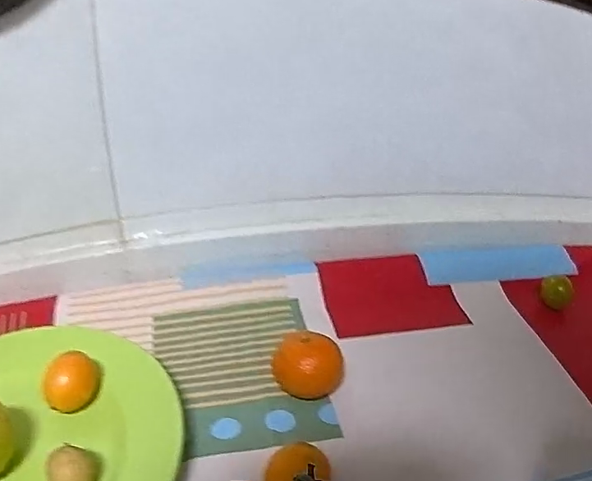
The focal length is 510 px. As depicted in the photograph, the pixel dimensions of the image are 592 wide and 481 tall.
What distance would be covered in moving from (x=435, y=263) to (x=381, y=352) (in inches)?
4.44

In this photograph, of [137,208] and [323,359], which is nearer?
[323,359]

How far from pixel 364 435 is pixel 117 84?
0.28 meters

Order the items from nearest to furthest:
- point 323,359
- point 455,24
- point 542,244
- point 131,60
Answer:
point 323,359, point 131,60, point 455,24, point 542,244

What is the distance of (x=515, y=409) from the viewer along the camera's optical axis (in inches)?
10.87

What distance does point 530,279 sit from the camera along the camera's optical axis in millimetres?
405

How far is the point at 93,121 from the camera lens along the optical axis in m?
0.34

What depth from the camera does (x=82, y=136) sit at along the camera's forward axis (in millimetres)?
345

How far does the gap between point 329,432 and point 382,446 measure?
30mm

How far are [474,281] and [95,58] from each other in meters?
0.34

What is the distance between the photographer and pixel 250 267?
39.4 cm

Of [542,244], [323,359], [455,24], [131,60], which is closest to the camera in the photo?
[323,359]

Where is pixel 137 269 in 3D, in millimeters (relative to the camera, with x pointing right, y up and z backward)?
(-124, -19, -383)

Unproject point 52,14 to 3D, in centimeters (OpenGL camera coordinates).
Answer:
(-16.4, 16.7, -29.8)

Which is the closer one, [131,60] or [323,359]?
[323,359]

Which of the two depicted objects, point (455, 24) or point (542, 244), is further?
point (542, 244)

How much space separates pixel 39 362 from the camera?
0.981 feet

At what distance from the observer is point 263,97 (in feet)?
1.18

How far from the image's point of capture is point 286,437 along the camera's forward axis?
0.26 m

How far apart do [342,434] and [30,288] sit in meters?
0.27

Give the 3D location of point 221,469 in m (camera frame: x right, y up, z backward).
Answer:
(-0.040, -0.117, -0.238)

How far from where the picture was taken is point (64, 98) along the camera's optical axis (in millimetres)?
328

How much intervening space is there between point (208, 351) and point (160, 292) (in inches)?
2.94
